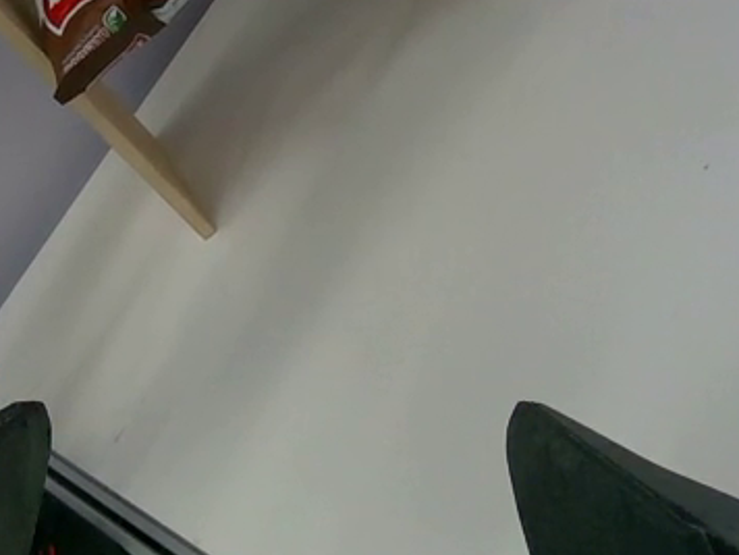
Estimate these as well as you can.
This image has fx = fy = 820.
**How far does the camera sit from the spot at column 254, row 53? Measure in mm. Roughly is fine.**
Approximately 926 mm

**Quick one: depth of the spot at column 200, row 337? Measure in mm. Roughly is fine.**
Approximately 723 mm

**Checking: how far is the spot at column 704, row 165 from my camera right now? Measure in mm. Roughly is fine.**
Approximately 600 mm

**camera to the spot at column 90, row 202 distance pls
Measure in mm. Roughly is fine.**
Approximately 914 mm

